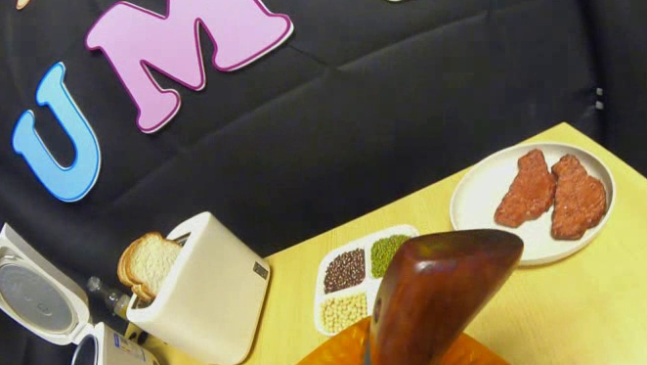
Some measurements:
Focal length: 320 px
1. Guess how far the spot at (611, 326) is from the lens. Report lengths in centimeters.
15.0
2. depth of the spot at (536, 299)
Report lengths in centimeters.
22.3
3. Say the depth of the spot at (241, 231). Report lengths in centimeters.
65.1
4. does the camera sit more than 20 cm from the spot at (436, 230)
yes
